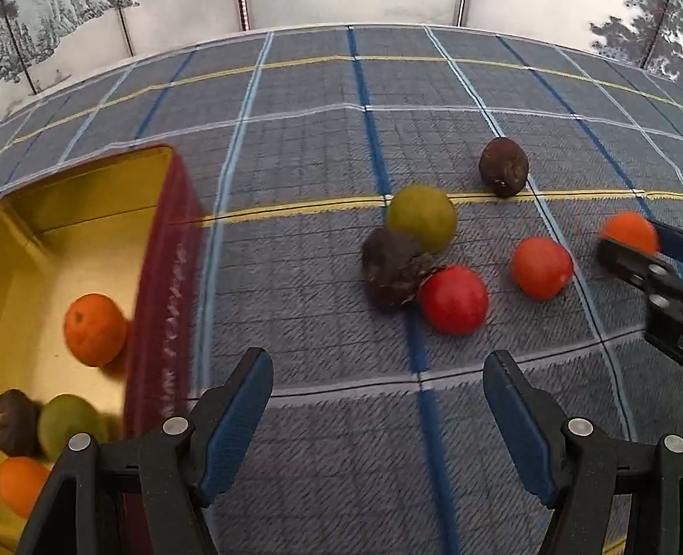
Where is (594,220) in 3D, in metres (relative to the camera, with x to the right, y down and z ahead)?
(0.170, -0.037, 0.197)

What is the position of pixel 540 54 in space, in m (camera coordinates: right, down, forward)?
(0.261, -0.298, 0.356)

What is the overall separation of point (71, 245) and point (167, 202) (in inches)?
4.68

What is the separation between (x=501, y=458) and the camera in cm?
12.9

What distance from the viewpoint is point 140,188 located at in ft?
0.650

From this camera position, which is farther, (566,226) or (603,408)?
(566,226)

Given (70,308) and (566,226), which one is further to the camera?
(566,226)

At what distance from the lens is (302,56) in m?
0.334

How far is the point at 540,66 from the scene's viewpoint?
13.09 inches

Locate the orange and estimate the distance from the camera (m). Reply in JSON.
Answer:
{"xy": [629, 230], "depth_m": 0.145}

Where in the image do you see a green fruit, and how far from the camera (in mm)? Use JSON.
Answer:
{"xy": [422, 218], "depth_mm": 164}

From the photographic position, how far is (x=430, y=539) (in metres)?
0.113

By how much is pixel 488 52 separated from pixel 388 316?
1.223 ft

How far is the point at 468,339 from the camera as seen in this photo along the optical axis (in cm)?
16.1

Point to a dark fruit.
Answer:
(13, 421)

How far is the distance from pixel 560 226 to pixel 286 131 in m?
0.207

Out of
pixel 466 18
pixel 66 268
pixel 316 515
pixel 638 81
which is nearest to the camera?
pixel 316 515

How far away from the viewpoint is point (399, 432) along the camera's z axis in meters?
0.139

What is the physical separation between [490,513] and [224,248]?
188 mm

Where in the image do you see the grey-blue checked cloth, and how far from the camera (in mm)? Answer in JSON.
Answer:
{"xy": [317, 477], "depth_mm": 131}

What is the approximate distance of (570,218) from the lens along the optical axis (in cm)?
19.8
